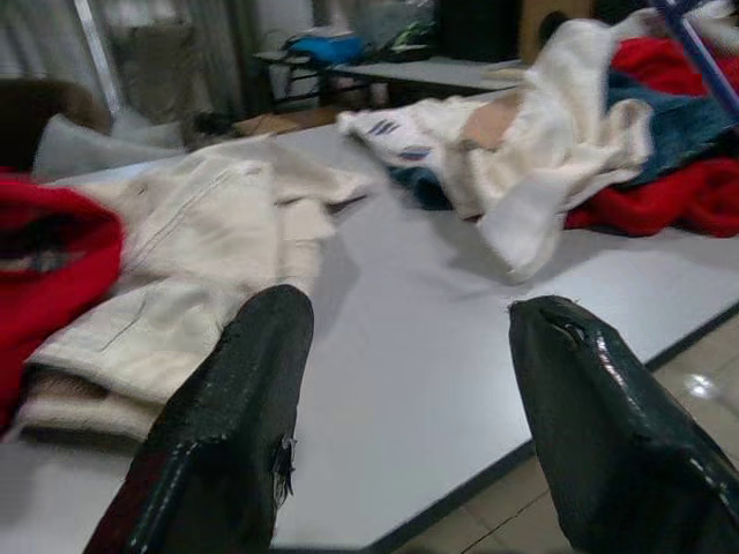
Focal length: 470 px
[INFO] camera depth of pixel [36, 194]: 0.271 metres
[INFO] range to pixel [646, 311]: 0.310 metres
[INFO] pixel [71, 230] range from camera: 0.300 metres
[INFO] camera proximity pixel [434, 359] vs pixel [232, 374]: pixel [232, 374]
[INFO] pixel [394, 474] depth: 0.216 metres
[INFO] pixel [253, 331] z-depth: 0.079 metres
